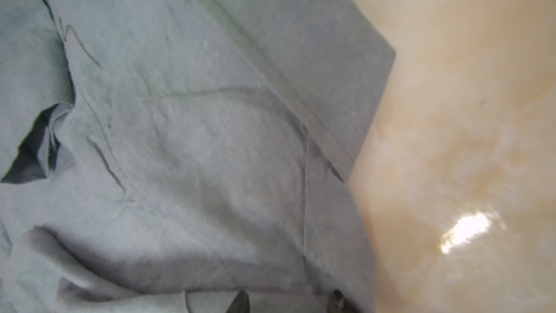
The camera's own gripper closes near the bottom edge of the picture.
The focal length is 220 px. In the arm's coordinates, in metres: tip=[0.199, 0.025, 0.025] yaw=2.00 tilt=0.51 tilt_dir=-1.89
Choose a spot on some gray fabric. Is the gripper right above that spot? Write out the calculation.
Gray fabric: pixel (204, 144)
Going straight down, the gripper lands at: (294, 287)
Gap right in the image ~ -0.047 m
Gap up in the image ~ 0.065 m
Image right, in the arm's axes = (cos(yaw), sin(yaw)) = (cos(2.00), sin(2.00)) = (-0.416, 0.909)
Image up, in the arm's axes = (-sin(yaw), cos(yaw)) = (-0.909, -0.416)
Move = gap right * image right + gap up * image up = -0.047 * (-0.416, 0.909) + 0.065 * (-0.909, -0.416) = (-0.040, -0.070) m
Target = tip + move = (0.199, 0.025) + (-0.040, -0.070) = (0.159, -0.045) m
Distance to move = sqrt((-0.040)**2 + (-0.070)**2) = 0.081 m
Lined up (within 0.02 m)? 0.081 >= 0.02, so no
